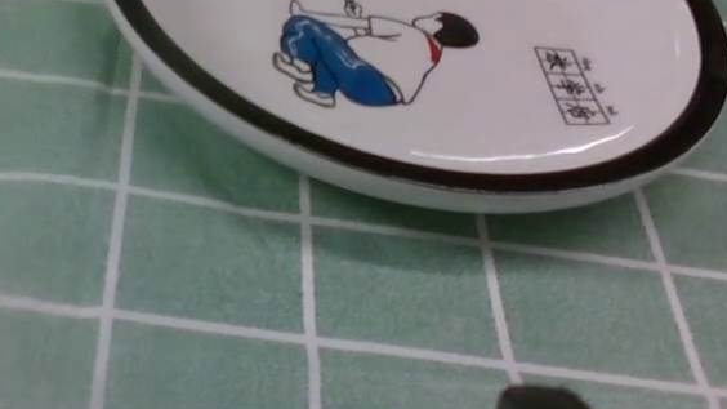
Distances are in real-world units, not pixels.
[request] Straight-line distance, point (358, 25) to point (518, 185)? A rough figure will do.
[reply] Around 0.09 metres.
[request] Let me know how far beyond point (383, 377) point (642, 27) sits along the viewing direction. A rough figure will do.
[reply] Around 0.11 metres.
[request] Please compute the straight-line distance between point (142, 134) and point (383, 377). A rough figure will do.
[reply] Around 0.09 metres.
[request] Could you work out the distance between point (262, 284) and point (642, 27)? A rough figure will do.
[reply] Around 0.17 metres.
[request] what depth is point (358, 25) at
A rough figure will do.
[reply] Around 0.36 metres.
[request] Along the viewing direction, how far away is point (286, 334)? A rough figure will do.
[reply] Around 0.28 metres.
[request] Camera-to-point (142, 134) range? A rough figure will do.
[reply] Around 0.31 metres.
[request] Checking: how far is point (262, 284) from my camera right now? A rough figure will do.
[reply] Around 0.29 metres.
